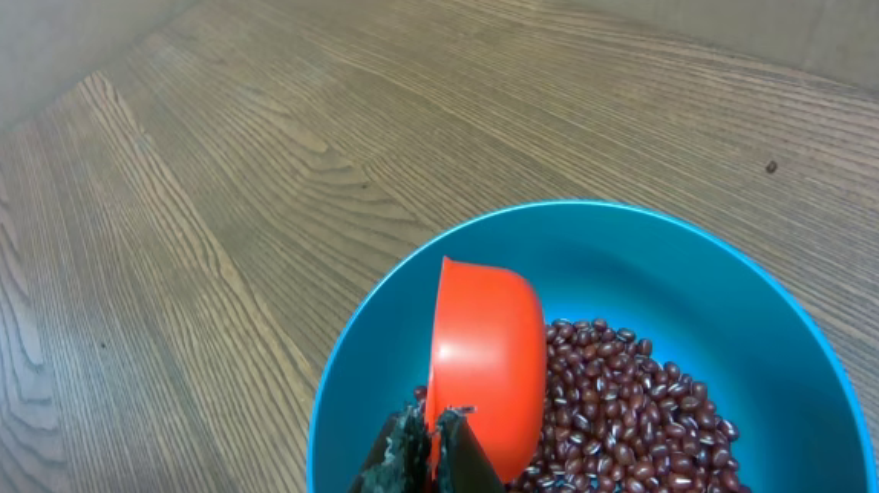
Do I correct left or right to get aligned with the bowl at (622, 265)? right
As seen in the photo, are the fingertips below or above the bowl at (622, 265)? below
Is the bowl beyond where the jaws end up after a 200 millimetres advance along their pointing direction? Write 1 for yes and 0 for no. 0
